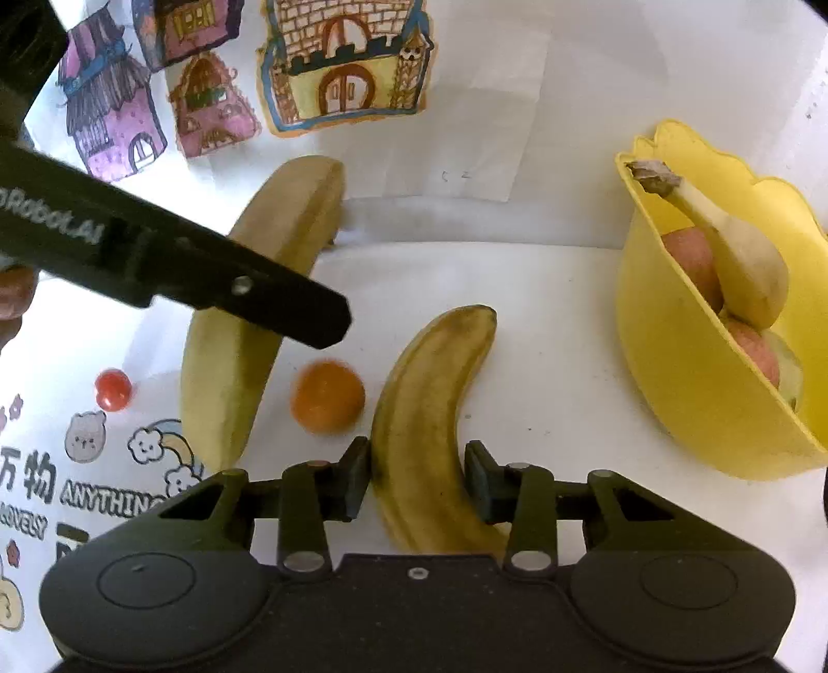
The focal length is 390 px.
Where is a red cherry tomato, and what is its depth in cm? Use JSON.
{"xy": [113, 390], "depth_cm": 16.2}
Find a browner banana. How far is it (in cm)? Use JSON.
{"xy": [425, 414], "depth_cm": 13.1}
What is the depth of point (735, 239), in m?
0.100
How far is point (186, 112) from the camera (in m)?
0.143
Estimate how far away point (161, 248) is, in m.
0.059
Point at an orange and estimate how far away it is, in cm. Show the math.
Location: (327, 396)
Endpoints: (322, 435), (333, 359)
Size in the image = sqrt((333 - 322)**2 + (435 - 359)**2) = 77 px
Actual size ~ 3.4 cm
Distance from the camera = focal length * actual size / size in the image = 390 * 3.4 / 77 = 17.2 cm
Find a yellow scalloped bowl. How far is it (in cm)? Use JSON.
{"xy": [689, 373], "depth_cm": 12.3}
